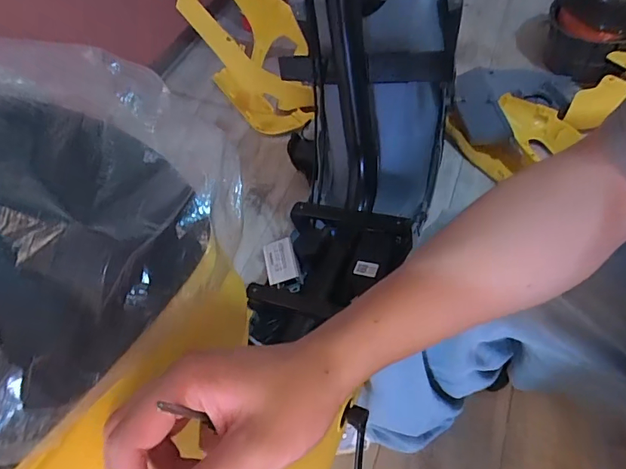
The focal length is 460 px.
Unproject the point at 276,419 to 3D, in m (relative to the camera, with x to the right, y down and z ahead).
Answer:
(-0.018, 0.091, 0.223)

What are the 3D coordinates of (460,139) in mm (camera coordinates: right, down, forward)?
(393, -252, 1212)

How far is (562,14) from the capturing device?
52.01 inches

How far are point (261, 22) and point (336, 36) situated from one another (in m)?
0.788

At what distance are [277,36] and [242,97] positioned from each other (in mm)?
257

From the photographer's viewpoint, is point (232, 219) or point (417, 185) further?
point (417, 185)

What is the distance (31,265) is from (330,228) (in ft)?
2.051

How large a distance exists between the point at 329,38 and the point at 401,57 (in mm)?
115

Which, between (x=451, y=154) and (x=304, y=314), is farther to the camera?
(x=451, y=154)

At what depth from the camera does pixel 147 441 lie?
213 mm

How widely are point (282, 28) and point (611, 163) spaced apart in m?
1.274

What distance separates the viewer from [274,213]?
3.773 ft

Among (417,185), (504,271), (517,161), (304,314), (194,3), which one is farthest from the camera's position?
(517,161)

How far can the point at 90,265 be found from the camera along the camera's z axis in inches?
8.07

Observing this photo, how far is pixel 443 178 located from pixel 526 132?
0.237 m

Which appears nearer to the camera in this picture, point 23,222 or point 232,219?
point 23,222

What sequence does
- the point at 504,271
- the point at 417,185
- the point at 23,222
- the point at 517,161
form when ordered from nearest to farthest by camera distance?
the point at 23,222
the point at 504,271
the point at 417,185
the point at 517,161

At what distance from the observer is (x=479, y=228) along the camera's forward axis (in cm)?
31.0

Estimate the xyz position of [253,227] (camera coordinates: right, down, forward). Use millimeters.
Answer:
(-147, -18, 1119)

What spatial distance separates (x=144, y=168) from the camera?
245 millimetres

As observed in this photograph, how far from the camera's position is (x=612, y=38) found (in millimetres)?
1223

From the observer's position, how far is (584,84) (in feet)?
4.288

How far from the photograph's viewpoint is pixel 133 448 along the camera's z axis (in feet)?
0.687
